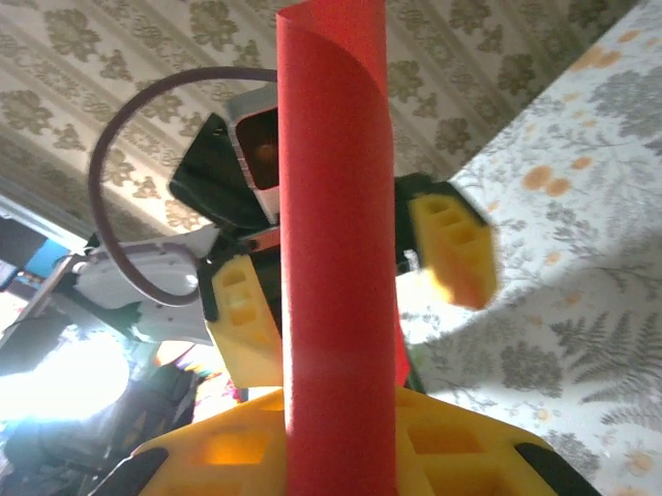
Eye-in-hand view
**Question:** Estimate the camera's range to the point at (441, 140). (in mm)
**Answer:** Estimated at 725 mm.

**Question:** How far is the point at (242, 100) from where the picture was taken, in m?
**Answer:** Close to 0.188 m.

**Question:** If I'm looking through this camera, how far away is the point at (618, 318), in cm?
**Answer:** Somewhere near 36.7 cm.

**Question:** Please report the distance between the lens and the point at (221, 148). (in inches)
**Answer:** 10.3 in.

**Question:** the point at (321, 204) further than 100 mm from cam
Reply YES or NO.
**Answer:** NO

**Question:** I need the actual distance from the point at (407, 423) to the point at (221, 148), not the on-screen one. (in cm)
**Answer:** roughly 23.1 cm

